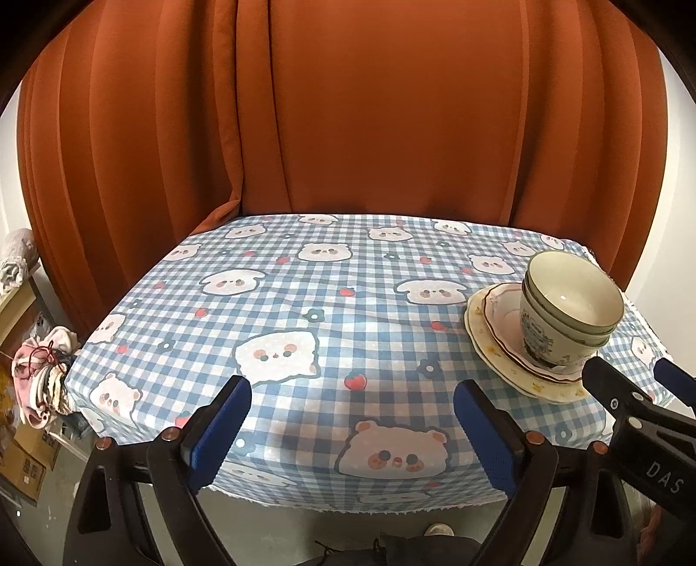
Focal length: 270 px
- Of pixel <392, 315> and pixel <506, 106>, which lies nearer to the camera?
= pixel <392, 315>
- Is the camera more than 4 cm away from pixel <233, 426>?
= yes
- whats closer to the camera pixel <256, 224> or pixel <451, 289>
= pixel <451, 289>
- Let me know the depth of pixel <256, 190>. (Unit: cm) A rough figure will do.
= 62
- Tell me how far into the scene pixel <238, 368> sits, measured from the camera. (Unit: cm) A rough figure will do.
= 28
- How far does pixel <256, 190> sit from pixel <506, 106>, in cm? A rough figure will do.
= 67
